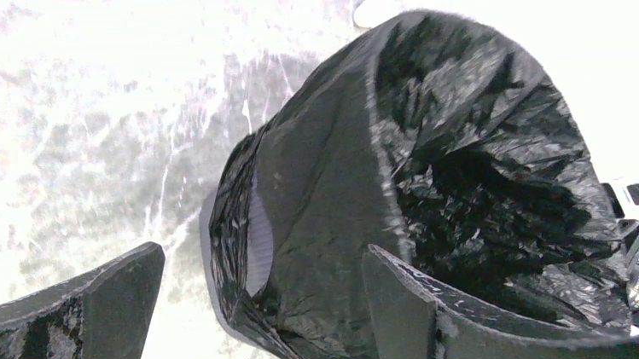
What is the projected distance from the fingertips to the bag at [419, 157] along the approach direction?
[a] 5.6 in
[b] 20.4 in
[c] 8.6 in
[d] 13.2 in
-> a
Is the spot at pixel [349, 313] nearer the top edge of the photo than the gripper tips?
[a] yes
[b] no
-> b
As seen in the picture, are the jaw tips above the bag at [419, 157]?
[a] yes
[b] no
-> b
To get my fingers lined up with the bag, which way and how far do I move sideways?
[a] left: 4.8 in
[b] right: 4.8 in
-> b
